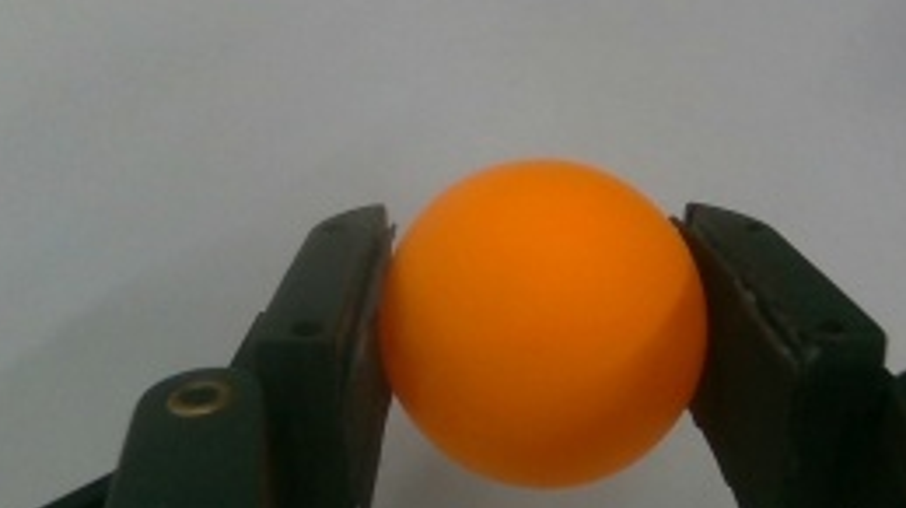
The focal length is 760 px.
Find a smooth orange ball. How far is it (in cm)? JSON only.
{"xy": [540, 306], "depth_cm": 6.7}
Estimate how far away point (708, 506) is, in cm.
14.4
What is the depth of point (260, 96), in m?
0.174
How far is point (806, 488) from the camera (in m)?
0.070
